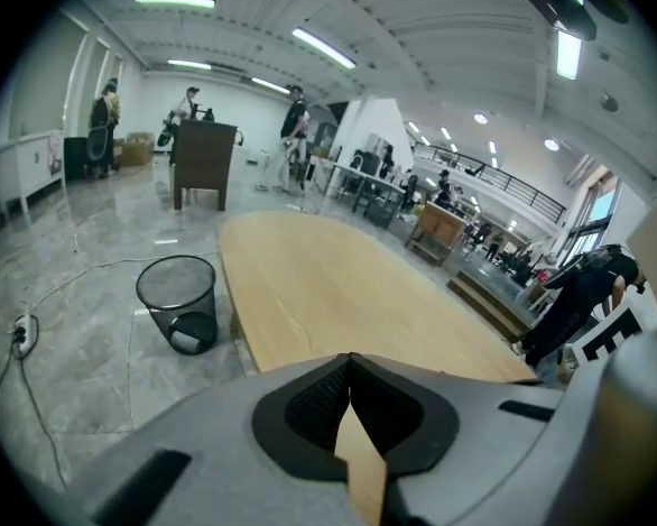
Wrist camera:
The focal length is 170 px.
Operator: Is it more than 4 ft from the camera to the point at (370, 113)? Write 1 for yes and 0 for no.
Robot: 1
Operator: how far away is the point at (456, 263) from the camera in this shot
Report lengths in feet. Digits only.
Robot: 6.9
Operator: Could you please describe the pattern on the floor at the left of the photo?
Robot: The floor has large grey tiles with a marbled, veined pattern.
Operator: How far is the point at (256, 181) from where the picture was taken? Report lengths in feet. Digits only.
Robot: 9.6
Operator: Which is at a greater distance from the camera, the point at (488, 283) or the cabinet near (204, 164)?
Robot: point at (488, 283)
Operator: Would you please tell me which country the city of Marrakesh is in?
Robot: Morocco
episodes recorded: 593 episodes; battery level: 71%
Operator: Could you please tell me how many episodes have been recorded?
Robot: 593 episodes
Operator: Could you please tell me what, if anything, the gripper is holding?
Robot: The gripper does not appear to be holding anything.
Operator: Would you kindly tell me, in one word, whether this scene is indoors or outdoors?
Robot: Indoors.
